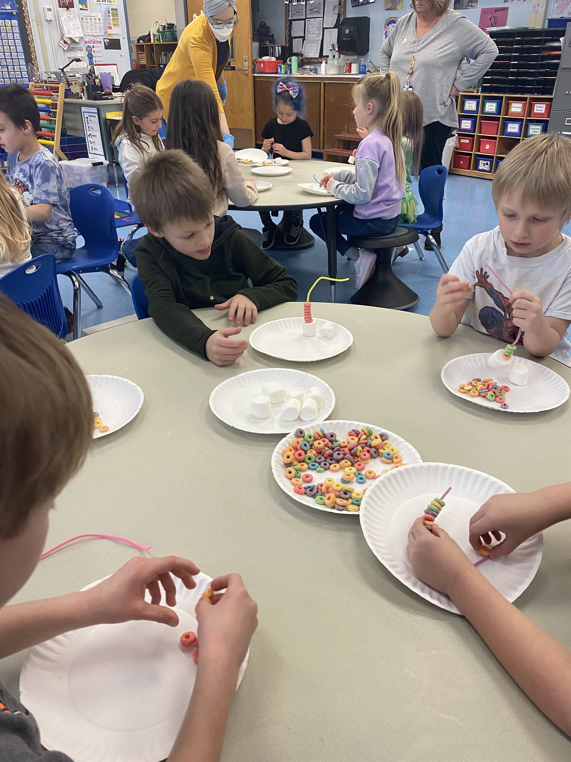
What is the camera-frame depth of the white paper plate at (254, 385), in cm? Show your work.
Edges: (209, 401), (335, 401)
Actual span across the view ≈ 23.1 cm
Span in pixels = 335 − 209 = 126 px
Focal length ≈ 530 px
Distance from the camera = focal length × actual span ÷ span in pixels = 530 × 23.1 ÷ 126 = 97.2 cm
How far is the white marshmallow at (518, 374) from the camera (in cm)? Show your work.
Edges: (518, 362), (518, 386)
Actual span across the view ≈ 4.6 cm
Span in pixels = 386 − 362 = 24 px
Distance from the camera = focal length × actual span ÷ span in pixels = 530 × 4.6 ÷ 24 = 101.6 cm
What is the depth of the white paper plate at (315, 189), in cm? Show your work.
Edges: (299, 187), (331, 193)
Actual span across the view ≈ 16.0 cm
Span in pixels = √((331 − 299)² + (193 − 187)²) = 33 px
Distance from the camera = focal length × actual span ÷ span in pixels = 530 × 16.0 ÷ 33 = 257.0 cm
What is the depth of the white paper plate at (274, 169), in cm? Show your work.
Edges: (251, 172), (291, 169)
Actual span across the view ≈ 22.9 cm
Span in pixels = √((291 − 251)² + (172 − 169)²) = 40 px
Distance from the camera = focal length × actual span ÷ span in pixels = 530 × 22.9 ÷ 40 = 303.4 cm
